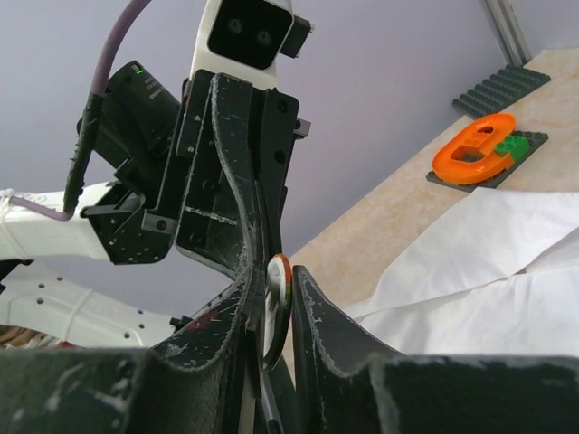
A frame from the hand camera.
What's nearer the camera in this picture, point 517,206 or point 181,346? Point 181,346.
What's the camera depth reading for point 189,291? 796 mm.
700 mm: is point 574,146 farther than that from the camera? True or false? False.
